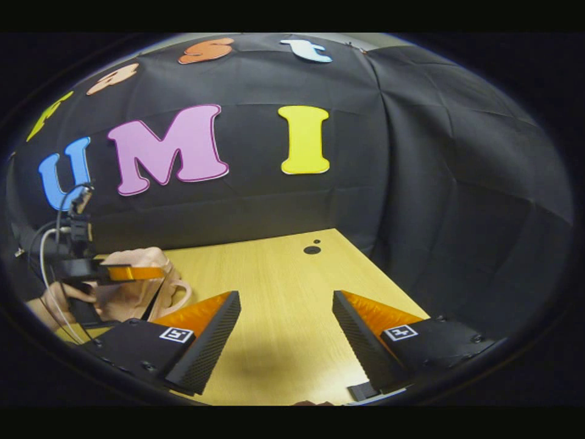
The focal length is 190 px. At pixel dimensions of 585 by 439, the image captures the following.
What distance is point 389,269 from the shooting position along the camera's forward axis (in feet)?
2.537

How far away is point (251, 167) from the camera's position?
1.685 ft

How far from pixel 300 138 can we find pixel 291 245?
0.394 m

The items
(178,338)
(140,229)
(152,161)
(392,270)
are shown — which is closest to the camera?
(178,338)

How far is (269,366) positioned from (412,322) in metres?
0.275

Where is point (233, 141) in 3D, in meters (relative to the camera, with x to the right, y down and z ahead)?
(-0.160, -0.253, 0.456)

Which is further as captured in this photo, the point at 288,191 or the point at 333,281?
the point at 288,191

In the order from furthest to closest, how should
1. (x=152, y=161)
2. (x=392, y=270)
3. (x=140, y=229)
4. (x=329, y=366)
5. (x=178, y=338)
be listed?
(x=392, y=270) > (x=140, y=229) > (x=152, y=161) > (x=329, y=366) > (x=178, y=338)

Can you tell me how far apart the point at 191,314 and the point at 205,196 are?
1.609 ft

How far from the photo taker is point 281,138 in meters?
0.493

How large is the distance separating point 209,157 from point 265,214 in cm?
28.0

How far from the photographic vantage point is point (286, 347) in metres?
0.252

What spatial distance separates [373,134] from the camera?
563 mm

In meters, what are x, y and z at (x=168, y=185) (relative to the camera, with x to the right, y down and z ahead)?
(-0.367, -0.128, 0.449)

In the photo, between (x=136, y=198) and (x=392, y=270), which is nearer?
(x=136, y=198)

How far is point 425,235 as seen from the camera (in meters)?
0.593

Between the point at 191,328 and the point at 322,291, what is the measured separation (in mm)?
376

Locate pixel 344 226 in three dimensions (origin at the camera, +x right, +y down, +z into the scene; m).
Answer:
(0.213, 0.030, 0.734)

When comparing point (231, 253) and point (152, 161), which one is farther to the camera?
point (231, 253)

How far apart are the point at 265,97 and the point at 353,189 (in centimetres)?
47.7

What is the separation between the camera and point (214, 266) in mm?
506

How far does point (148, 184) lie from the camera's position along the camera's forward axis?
41.9cm

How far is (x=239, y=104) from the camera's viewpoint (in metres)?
0.401
